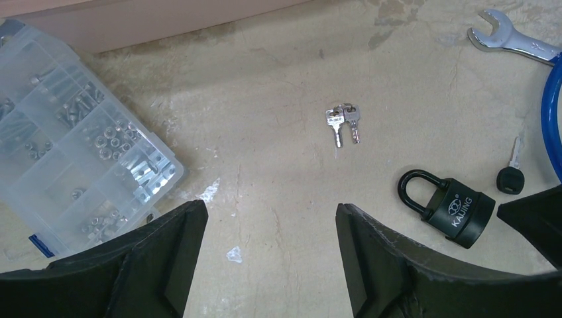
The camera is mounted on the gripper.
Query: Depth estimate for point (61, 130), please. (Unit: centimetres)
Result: Depth: 26.3 cm.
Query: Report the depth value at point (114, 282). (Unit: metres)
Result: I'd estimate 0.069 m.
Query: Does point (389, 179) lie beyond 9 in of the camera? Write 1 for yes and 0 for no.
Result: 1
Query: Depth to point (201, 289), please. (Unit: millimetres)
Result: About 295 mm.
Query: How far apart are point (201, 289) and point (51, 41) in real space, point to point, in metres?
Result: Roughly 0.281 m in a straight line.
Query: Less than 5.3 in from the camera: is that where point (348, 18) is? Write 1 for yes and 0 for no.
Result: 0
